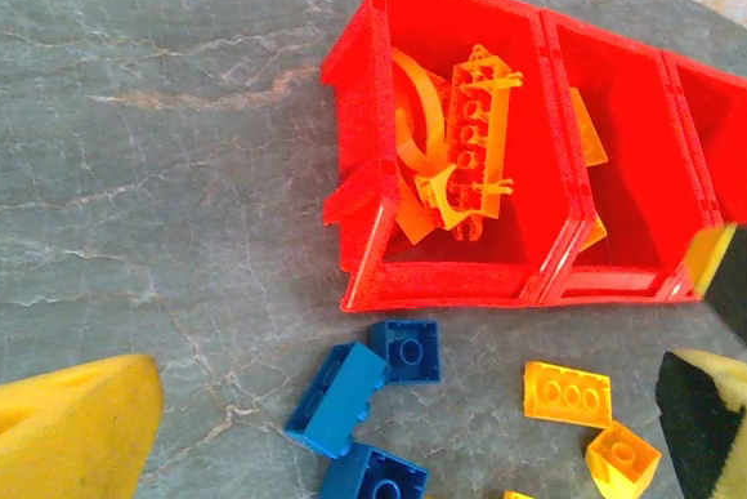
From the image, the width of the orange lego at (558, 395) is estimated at 33 mm.
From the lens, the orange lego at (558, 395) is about 310 mm away.
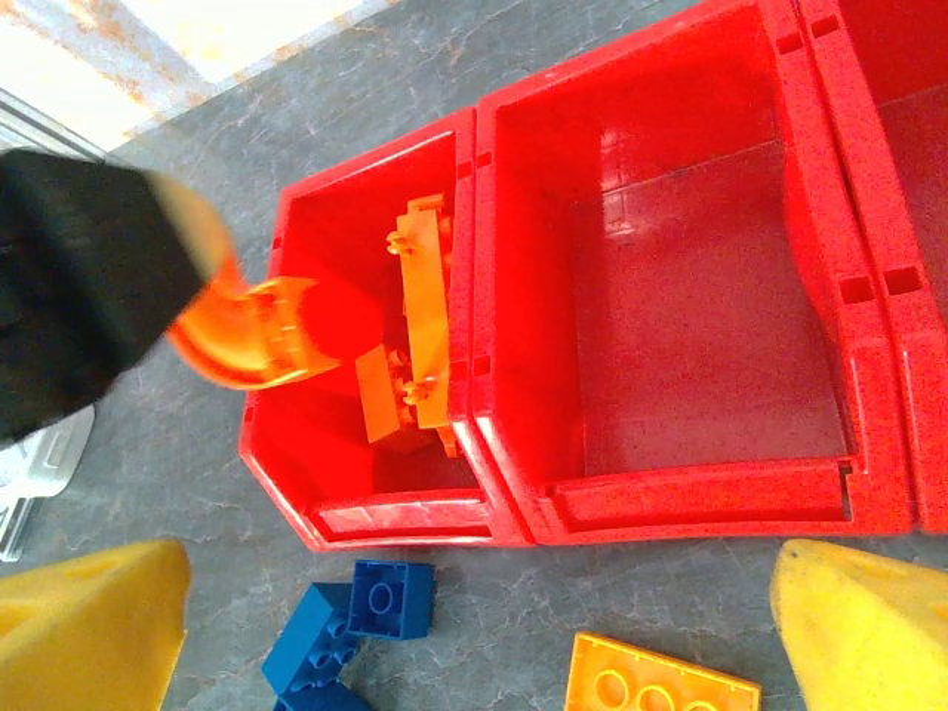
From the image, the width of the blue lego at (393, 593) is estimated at 38 mm.
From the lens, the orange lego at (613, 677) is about 211 mm away.
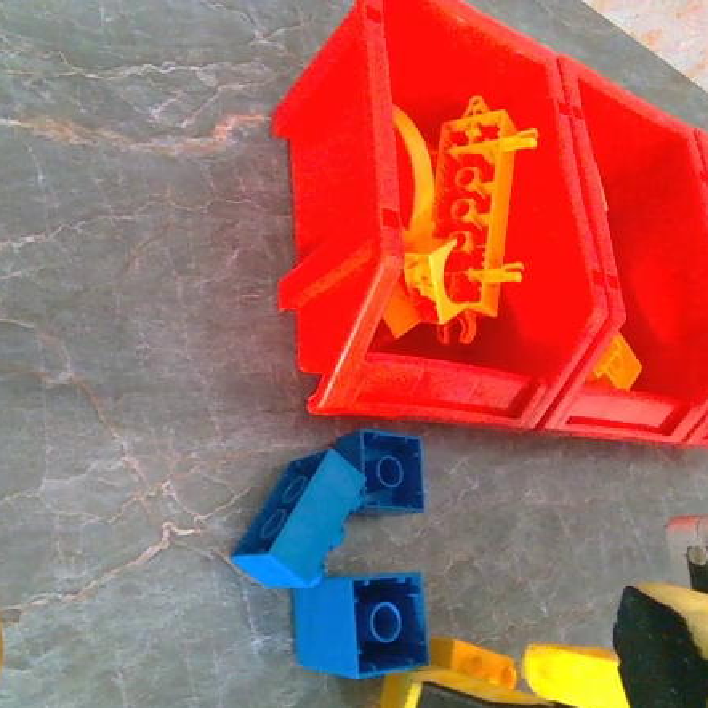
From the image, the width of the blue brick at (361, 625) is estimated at 32 mm.
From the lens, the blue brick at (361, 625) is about 215 mm away.
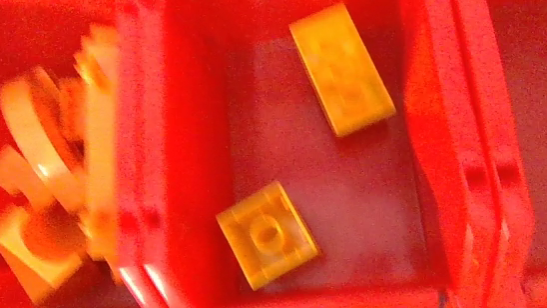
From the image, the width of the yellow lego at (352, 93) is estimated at 31 mm.
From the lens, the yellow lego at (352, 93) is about 194 mm away.
